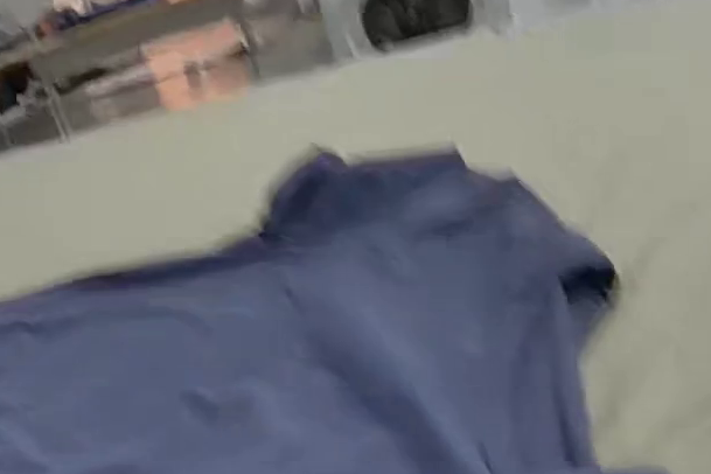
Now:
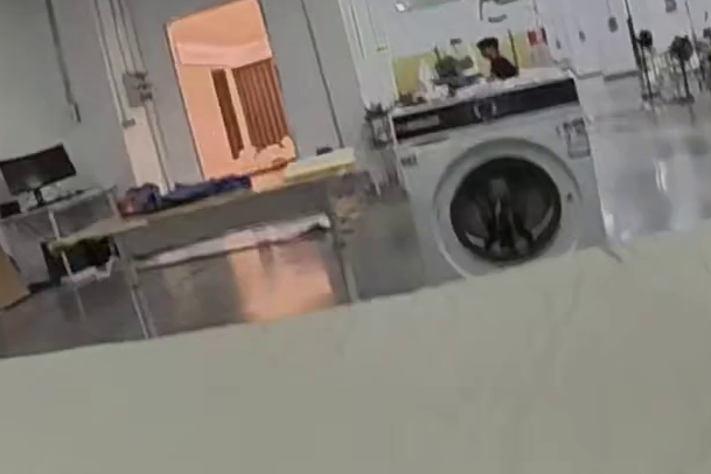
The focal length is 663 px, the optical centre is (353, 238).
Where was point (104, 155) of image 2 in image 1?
out of view
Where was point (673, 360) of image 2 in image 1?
[533, 108]
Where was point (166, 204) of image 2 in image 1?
[82, 22]
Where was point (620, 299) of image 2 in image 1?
[497, 66]
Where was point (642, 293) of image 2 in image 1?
[518, 61]
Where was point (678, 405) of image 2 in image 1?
[530, 139]
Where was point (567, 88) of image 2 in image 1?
out of view
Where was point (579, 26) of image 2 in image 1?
out of view
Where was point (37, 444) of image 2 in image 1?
out of view
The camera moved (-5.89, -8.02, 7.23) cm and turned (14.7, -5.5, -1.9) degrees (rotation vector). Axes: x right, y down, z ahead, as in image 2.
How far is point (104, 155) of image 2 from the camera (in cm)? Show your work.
Match in image 1: out of view, so can't triangulate
Estimated depth ~ 667.0 cm
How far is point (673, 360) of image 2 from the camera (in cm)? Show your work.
Match in image 1: (533, 108)
Lens distortion: too large to triangulate
Estimated depth ~ 62.4 cm
